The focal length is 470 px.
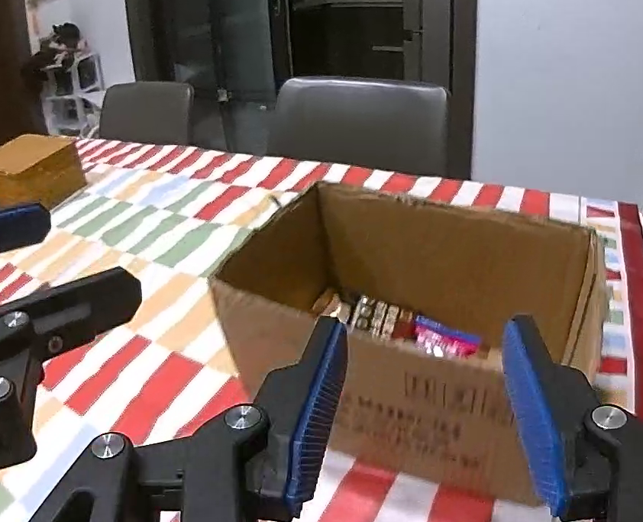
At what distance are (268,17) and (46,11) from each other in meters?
1.36

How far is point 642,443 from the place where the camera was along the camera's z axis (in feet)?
0.21

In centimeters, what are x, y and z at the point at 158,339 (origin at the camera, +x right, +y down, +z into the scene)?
(-17.4, 8.5, 47.4)

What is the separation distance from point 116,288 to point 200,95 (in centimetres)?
207.9

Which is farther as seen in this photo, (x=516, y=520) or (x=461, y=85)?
(x=461, y=85)

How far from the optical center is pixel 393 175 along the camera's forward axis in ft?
2.35

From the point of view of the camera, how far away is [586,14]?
1008 millimetres

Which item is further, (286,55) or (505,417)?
(286,55)

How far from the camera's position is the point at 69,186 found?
799 mm

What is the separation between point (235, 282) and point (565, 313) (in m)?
0.25

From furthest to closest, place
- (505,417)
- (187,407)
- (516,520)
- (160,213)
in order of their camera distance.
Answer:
(160,213), (187,407), (516,520), (505,417)

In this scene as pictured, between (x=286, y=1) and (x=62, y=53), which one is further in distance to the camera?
(x=62, y=53)

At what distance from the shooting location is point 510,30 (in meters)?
1.15

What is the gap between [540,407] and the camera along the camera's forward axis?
0.272ft

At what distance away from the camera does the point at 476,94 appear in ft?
4.29

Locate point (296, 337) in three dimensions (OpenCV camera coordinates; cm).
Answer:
(-1.5, 4.4, 26.7)

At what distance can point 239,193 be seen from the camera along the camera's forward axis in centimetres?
73.0

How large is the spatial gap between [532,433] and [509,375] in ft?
0.08

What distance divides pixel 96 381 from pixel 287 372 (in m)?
0.41

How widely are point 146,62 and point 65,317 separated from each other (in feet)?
7.26

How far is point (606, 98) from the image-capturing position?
1.11 m

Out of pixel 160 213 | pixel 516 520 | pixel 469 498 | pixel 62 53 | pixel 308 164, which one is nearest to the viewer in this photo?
pixel 516 520

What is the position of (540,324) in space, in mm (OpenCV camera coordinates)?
(172, 55, 347)
